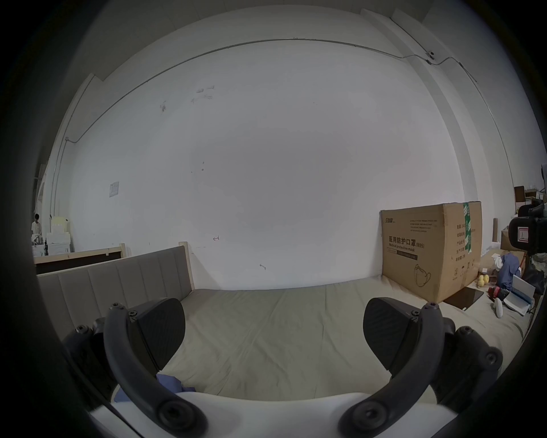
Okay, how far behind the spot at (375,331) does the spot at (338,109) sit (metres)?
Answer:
Along the optical axis, the spot at (338,109) is offset behind the spot at (375,331) by 1.019 m.
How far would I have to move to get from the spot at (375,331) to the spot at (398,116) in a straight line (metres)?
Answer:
A straight line from the spot at (375,331) to the spot at (398,116) would be 1.833 m long.
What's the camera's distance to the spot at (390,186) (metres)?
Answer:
The z-distance from the camera to the spot at (390,186) is 1.050 m.
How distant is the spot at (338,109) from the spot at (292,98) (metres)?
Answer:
The spot at (338,109) lies at a distance from the spot at (292,98) of about 0.400 m.
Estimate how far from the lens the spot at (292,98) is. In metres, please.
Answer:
Judging by eye, the spot at (292,98) is 1.114 m from the camera.
